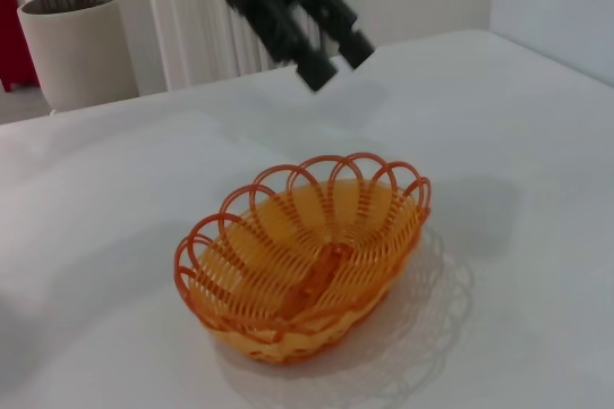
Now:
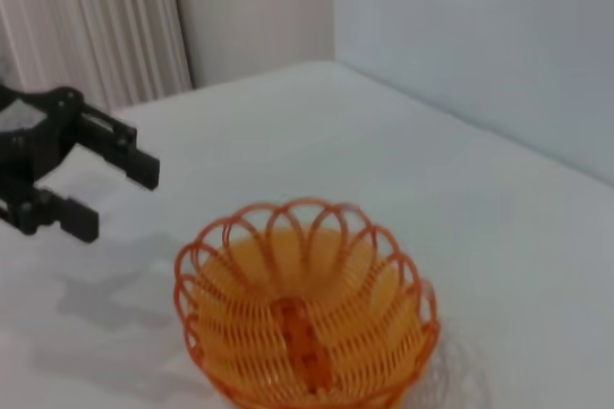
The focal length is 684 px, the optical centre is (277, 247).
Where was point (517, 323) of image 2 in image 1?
out of view
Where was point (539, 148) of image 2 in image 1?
out of view
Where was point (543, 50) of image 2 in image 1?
out of view
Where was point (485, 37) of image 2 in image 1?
out of view
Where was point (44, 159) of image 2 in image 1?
moved
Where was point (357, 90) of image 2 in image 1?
[511, 62]
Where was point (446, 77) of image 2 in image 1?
out of view
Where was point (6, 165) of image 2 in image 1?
moved
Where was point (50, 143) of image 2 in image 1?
moved
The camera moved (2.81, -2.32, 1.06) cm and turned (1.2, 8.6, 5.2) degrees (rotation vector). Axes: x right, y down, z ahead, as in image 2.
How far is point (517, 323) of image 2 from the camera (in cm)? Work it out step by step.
Same point in image 1: out of view, so can't triangulate
Depth by eye ≈ 37.0 cm
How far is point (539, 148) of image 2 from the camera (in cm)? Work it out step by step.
Same point in image 1: out of view, so can't triangulate
Depth by eye ≈ 53.3 cm
